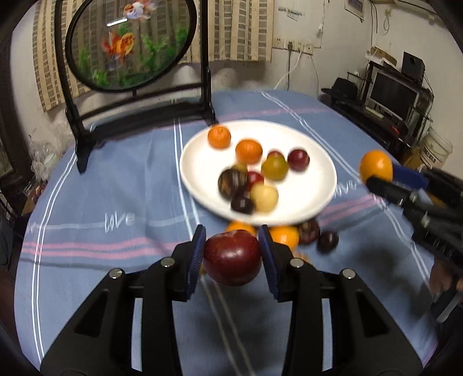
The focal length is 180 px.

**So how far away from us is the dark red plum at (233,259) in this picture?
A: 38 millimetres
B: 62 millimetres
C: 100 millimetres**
C

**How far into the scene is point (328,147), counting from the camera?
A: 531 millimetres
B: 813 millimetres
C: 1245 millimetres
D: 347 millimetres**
D

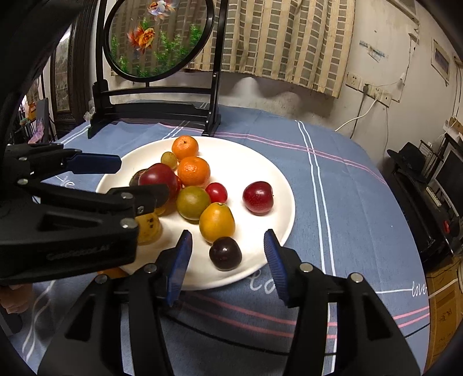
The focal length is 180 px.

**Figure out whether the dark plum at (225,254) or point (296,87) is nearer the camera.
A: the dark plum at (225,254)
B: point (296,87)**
A

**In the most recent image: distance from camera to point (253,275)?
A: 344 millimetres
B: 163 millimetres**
B

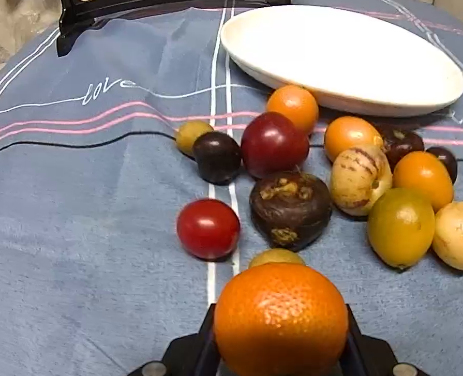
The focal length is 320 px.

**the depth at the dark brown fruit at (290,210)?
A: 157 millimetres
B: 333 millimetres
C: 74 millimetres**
A

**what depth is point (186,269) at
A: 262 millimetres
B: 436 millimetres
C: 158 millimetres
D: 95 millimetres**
C

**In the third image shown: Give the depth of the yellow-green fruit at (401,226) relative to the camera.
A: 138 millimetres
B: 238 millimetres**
A

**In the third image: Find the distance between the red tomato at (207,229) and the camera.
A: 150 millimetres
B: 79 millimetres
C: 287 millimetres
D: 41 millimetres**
A

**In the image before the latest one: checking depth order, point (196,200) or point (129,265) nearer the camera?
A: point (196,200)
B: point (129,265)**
B

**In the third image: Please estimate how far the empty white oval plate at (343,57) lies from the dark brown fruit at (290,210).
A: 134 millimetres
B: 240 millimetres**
B

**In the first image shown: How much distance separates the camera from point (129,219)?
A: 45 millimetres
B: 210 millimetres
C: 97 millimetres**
B

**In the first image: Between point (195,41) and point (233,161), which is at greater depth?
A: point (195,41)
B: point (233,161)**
A

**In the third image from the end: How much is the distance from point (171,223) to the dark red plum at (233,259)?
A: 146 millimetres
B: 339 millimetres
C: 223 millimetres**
A

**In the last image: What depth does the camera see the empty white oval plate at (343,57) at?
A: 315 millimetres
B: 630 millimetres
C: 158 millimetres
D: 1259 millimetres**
A

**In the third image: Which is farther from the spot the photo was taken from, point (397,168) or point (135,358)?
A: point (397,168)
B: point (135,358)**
A

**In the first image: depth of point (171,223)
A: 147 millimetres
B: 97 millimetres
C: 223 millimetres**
C

